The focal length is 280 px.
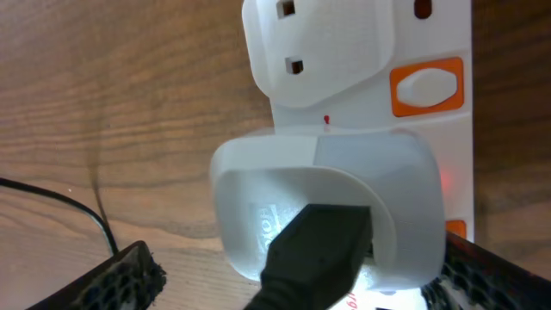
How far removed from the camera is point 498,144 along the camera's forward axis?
0.101 metres

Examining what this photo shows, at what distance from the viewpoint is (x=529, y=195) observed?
0.336 feet

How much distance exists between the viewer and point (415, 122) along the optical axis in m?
0.088

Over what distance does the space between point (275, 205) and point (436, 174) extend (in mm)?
41

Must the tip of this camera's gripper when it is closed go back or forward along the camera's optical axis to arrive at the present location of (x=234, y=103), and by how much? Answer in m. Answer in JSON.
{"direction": "forward", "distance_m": 0.045}

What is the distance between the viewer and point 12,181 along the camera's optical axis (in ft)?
0.833

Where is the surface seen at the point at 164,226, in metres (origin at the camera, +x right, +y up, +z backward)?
(-0.073, -0.049, -0.187)

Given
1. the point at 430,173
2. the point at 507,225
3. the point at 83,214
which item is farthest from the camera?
the point at 83,214

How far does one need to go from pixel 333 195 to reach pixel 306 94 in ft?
0.135

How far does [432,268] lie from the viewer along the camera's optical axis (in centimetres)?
6.8

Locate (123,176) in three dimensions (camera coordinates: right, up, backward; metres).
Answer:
(-0.102, -0.016, -0.190)

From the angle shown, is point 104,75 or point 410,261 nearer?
point 410,261

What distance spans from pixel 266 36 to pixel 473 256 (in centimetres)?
8.8

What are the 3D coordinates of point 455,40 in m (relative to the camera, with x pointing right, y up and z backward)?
(0.054, 0.033, -0.081)

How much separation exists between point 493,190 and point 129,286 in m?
0.132

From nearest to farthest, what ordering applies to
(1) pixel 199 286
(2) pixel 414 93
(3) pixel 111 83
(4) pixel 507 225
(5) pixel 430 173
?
(5) pixel 430 173 → (2) pixel 414 93 → (4) pixel 507 225 → (3) pixel 111 83 → (1) pixel 199 286

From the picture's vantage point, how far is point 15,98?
0.216 meters

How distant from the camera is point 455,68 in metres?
0.083

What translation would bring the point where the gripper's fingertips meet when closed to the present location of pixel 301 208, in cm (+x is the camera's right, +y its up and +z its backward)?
(0.8, 2.1, 2.2)

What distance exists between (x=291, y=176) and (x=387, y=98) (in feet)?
0.138

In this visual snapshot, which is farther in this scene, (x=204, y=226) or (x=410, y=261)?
(x=204, y=226)

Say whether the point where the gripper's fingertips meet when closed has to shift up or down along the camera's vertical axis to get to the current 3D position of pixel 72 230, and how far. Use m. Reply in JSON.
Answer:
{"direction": "down", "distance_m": 0.031}

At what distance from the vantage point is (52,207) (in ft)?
0.784

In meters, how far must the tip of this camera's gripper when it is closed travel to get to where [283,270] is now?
0.052

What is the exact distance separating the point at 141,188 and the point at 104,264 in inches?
4.67

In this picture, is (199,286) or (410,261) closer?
(410,261)

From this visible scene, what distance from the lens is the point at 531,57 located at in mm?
91
